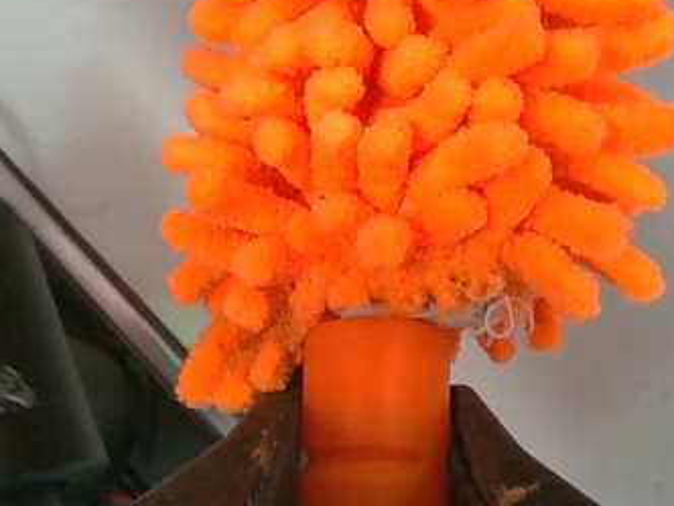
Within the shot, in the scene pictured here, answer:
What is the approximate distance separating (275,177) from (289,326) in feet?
0.076

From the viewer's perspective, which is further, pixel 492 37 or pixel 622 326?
pixel 622 326

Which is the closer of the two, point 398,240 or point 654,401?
point 398,240

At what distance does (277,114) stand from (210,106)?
0.016 m

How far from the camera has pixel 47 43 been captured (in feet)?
1.137

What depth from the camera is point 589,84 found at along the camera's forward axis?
0.391 ft

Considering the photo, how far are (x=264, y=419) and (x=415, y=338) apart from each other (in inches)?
1.03

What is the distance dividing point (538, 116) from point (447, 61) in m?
0.015

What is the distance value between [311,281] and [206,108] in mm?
35

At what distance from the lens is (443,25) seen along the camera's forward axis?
0.384 feet

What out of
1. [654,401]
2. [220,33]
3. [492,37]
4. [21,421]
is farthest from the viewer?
[654,401]

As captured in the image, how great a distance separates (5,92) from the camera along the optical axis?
345 millimetres

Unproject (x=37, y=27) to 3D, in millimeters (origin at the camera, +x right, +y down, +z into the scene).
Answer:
(-124, -93, 349)

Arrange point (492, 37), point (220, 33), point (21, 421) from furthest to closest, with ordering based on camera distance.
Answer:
point (21, 421) > point (220, 33) > point (492, 37)

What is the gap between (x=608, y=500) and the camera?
27.4cm

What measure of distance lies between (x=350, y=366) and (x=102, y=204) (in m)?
0.232

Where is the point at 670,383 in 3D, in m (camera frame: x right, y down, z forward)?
(0.120, 0.047, 0.279)

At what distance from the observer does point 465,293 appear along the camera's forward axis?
0.116 meters

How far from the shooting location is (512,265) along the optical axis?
0.115m

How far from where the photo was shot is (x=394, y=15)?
117 millimetres

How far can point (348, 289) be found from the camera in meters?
0.119

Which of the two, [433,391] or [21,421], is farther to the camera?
[21,421]

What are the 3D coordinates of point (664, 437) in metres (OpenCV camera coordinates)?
(0.117, 0.066, 0.275)
